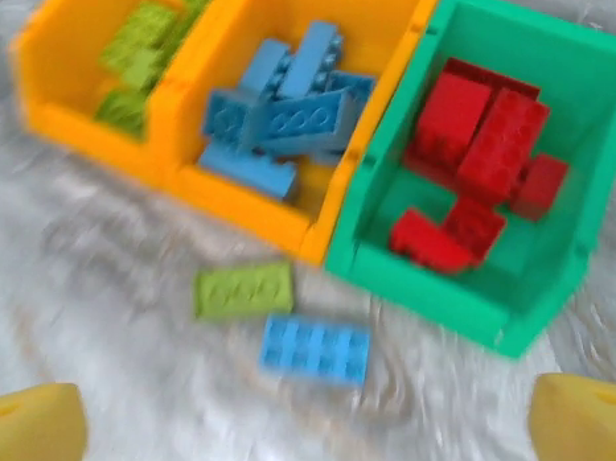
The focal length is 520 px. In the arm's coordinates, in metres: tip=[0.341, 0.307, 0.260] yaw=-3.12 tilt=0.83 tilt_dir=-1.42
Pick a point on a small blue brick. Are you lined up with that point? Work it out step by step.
Small blue brick: pixel (253, 171)
Spot straight below the gripper: (361, 407)
Offset right in the picture: about -0.059 m
Offset up in the picture: about 0.142 m
Picture right, in the arm's axes = (cos(yaw), sin(yaw)) = (cos(-3.12), sin(-3.12)) = (-1.000, -0.022)
Picture up, in the arm's axes = (-sin(yaw), cos(yaw)) = (0.022, -1.000)
Move = offset right * picture right + offset up * picture up = -0.059 * (-1.000, -0.022) + 0.142 * (0.022, -1.000) = (0.062, -0.141) m
New position = tip + move = (0.341, 0.307) + (0.062, -0.141) = (0.403, 0.166) m
Length of the move = sqrt(0.062^2 + (-0.141)^2) = 0.154 m
Lined up (within 0.02 m)? 0.154 >= 0.02, so no
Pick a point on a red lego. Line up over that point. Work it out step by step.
Red lego: pixel (543, 173)
Spot straight below the gripper: (361, 407)
Offset right in the picture: about 0.118 m
Offset up in the picture: about 0.127 m
Picture right, in the arm's axes = (cos(yaw), sin(yaw)) = (cos(-3.12), sin(-3.12)) = (-1.000, -0.022)
Picture up, in the arm's axes = (-sin(yaw), cos(yaw)) = (0.022, -1.000)
Move = offset right * picture right + offset up * picture up = 0.118 * (-1.000, -0.022) + 0.127 * (0.022, -1.000) = (-0.115, -0.130) m
New position = tip + move = (0.341, 0.307) + (-0.115, -0.130) = (0.226, 0.177) m
Length of the move = sqrt((-0.115)^2 + (-0.130)^2) = 0.174 m
Lined up before moving (within 0.02 m)? 0.174 >= 0.02, so no
